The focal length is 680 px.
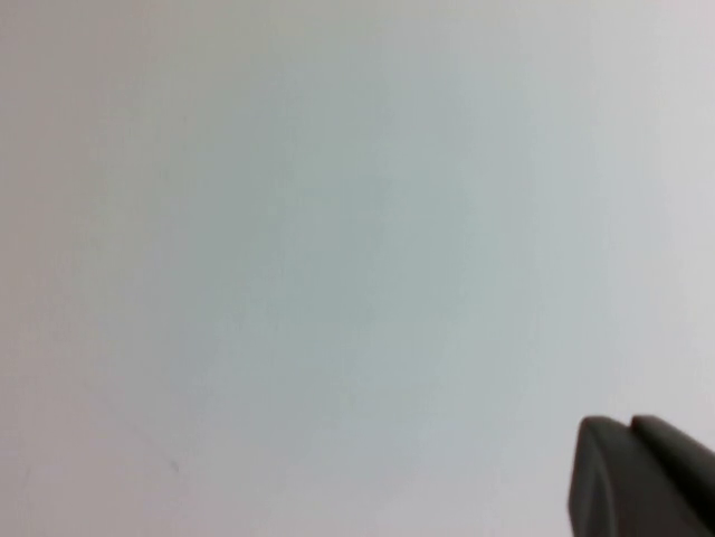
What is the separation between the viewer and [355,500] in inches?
19.40

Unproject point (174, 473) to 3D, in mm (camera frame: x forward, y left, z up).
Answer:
(513, 136, -143)

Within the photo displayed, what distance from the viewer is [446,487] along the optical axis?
482 millimetres

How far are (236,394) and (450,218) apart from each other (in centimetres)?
20.1

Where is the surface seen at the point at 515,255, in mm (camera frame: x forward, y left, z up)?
(459, -109, 19)

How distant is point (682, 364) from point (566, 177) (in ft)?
0.475

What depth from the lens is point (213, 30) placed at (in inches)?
18.55

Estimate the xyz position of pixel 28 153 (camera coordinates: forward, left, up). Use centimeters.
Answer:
(49.9, 23.8, 9.4)

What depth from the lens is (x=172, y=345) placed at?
1.646 feet

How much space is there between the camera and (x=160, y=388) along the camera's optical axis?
1.663ft

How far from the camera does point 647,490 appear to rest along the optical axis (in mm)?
89

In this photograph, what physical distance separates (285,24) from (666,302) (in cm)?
31.5

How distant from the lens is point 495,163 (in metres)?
0.455

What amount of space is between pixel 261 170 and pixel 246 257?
2.48 inches

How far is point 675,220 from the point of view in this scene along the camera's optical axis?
443mm

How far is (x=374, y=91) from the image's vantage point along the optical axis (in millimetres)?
459

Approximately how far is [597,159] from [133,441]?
38.9 cm

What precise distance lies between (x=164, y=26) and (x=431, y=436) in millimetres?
343
